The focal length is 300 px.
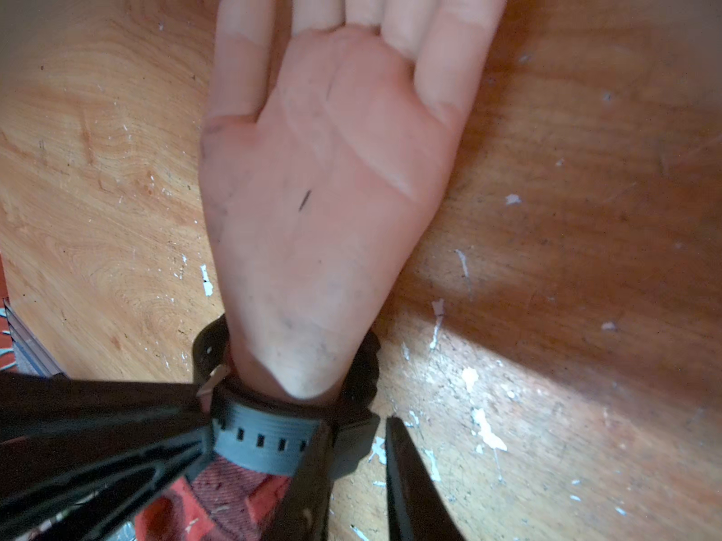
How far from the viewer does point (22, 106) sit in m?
0.30

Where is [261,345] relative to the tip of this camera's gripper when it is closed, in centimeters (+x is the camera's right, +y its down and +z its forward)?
(-3.5, -2.5, 0.8)

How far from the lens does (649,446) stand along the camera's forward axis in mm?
97

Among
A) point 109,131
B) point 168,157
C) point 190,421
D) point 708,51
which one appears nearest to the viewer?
point 708,51

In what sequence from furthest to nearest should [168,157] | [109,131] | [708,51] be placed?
[109,131]
[168,157]
[708,51]

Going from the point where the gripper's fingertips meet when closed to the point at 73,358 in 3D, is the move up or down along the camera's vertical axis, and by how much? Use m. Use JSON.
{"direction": "down", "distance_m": 0.051}

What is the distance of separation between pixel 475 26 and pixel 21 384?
5.56 inches

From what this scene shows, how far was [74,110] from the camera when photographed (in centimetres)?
24.5

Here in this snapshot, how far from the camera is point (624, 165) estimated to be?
87mm

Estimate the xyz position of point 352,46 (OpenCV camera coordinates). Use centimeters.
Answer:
(-0.2, -5.9, 8.3)

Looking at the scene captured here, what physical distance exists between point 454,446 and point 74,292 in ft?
1.31

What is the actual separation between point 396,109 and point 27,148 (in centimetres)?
43.2

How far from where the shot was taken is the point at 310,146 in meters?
0.09

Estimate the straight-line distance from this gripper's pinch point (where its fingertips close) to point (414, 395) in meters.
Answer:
0.05

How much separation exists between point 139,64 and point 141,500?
223 mm

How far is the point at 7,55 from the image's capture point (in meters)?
0.29

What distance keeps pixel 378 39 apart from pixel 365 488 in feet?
0.61

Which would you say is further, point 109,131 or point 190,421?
point 109,131

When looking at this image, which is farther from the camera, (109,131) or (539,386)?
(109,131)

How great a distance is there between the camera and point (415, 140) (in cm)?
7.9

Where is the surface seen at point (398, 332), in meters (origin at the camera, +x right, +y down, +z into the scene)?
(0.016, 0.025, 0.135)

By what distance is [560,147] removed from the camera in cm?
9.3

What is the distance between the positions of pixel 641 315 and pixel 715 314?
1.5 centimetres

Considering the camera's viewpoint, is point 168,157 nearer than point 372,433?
No

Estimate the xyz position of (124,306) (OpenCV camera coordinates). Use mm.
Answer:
(-210, 29, 270)

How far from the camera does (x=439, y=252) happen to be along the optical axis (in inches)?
4.65

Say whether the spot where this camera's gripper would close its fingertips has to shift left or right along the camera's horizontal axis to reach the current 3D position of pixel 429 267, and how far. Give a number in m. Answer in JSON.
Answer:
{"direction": "right", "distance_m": 0.027}
